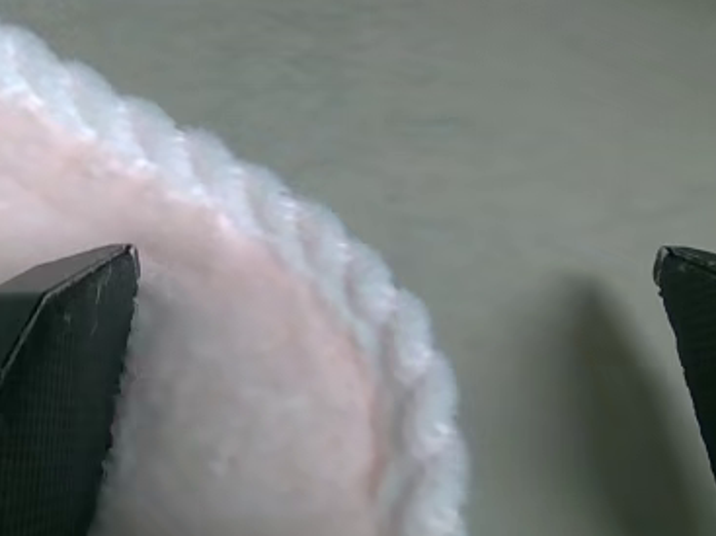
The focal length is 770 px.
**Which lies at the greater depth: the spot at x=123, y=4 or the spot at x=525, y=379?**
the spot at x=123, y=4

**Tell me if the spot at x=623, y=154 is nearer to the camera than 79 mm. Answer yes or no.**
no

**Distance, the spot at x=623, y=154 to the spot at x=525, y=379? [millimetres]**
about 50 mm

